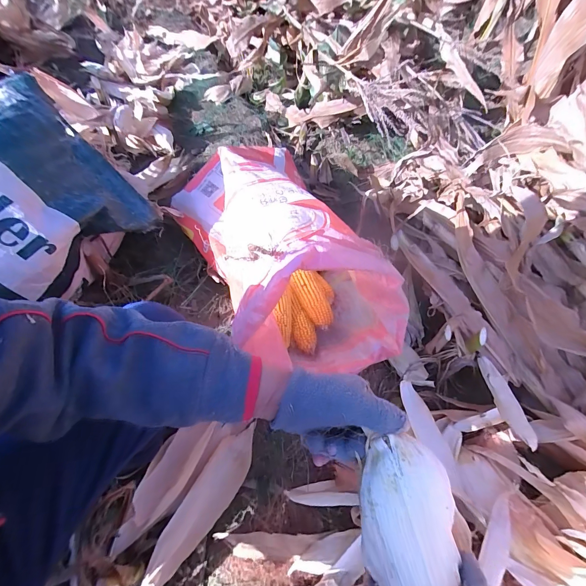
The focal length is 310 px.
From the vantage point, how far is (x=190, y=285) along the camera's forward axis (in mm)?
848

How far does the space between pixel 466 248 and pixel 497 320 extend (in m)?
0.203

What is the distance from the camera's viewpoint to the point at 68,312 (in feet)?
0.831

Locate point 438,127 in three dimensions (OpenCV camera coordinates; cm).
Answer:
(49.3, -56.2, 104.5)

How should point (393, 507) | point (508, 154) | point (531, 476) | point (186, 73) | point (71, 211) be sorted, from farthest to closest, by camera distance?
point (186, 73) → point (508, 154) → point (71, 211) → point (531, 476) → point (393, 507)

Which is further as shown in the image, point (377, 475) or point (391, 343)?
point (391, 343)

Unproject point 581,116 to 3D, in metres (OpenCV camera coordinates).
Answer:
(0.813, -0.497, 0.868)

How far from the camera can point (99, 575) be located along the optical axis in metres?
0.408

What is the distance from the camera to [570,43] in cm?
73.2

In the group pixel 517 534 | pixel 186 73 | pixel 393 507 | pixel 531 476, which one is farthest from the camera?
pixel 186 73

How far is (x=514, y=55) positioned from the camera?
1110mm

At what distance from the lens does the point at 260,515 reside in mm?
557

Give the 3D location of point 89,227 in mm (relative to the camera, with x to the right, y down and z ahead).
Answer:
(-462, -148, 701)

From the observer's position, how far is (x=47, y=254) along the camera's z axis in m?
0.604

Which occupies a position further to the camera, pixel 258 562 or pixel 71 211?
pixel 71 211

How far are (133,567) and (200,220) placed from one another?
2.438 ft

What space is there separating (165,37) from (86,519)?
9.179ft

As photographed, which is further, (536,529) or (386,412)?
(536,529)

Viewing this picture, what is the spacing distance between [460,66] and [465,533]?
126.3 centimetres

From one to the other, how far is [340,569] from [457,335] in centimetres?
49.3

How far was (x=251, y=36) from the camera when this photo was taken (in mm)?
1561

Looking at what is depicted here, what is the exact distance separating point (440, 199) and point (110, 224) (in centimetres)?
91.0

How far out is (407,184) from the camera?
990 millimetres
